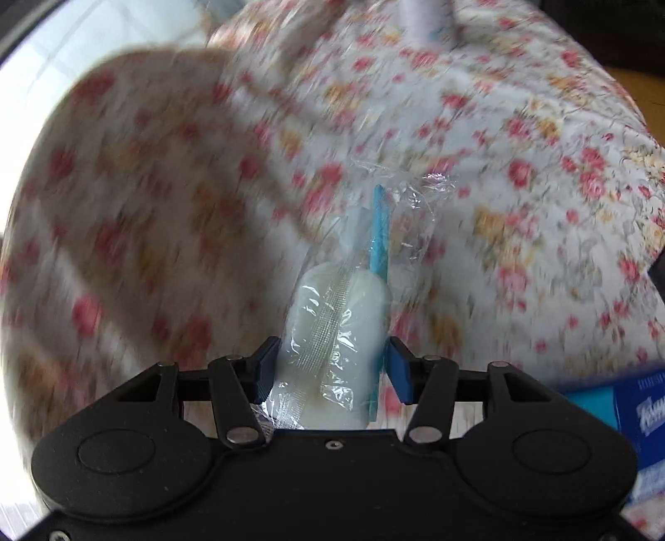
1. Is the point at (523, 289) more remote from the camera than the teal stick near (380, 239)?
Yes.
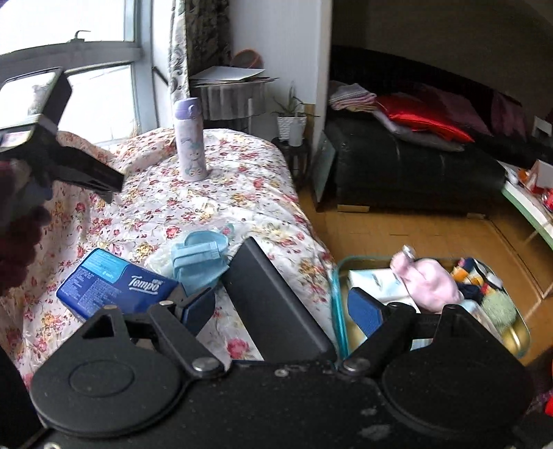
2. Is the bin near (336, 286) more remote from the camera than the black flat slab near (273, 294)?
Yes.
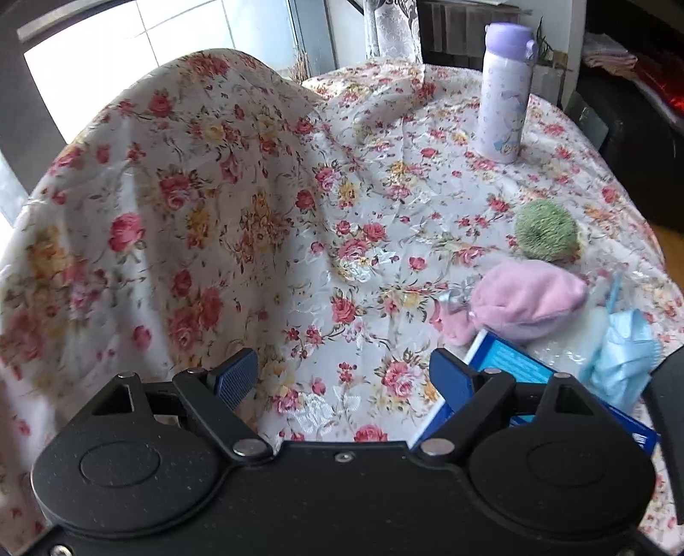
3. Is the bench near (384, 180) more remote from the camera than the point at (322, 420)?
Yes.
